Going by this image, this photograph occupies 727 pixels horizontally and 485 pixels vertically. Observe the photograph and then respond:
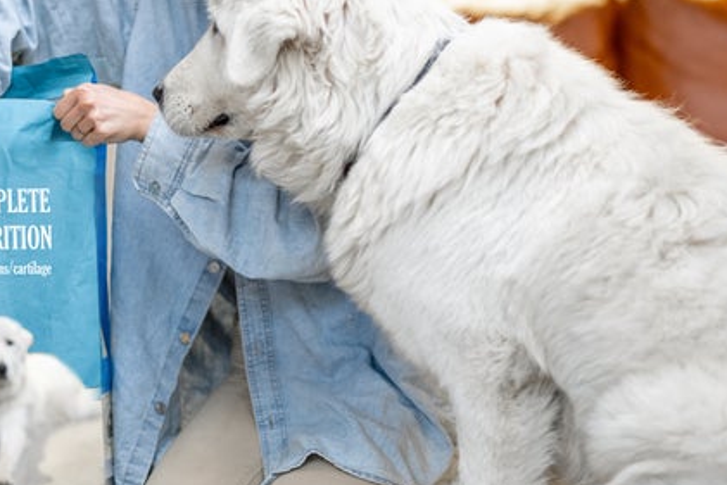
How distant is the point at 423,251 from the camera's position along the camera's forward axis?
6.74 ft

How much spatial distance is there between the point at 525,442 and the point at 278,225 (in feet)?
1.44

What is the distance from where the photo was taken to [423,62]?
209cm

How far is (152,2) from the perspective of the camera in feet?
7.97

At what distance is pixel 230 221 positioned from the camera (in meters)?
2.22

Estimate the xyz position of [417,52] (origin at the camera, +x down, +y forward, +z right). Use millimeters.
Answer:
(-231, 2084, 64)

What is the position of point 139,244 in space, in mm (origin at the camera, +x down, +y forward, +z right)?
(2, 2385, -316)

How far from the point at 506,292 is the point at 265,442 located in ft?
1.58

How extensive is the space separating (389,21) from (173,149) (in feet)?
1.08

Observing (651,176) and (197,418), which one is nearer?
(651,176)

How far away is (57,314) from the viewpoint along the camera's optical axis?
2.21 meters

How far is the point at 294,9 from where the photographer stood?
2.02 metres

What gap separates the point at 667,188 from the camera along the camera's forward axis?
2.01m

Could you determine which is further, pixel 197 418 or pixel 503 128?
pixel 197 418

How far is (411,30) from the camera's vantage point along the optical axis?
6.83 ft

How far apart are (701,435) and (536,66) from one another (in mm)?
506

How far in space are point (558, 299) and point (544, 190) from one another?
0.13 meters

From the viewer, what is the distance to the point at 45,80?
90.5 inches

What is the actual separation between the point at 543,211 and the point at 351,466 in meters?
0.48

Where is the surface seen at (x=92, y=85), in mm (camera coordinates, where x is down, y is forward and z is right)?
(-204, 2189, -352)
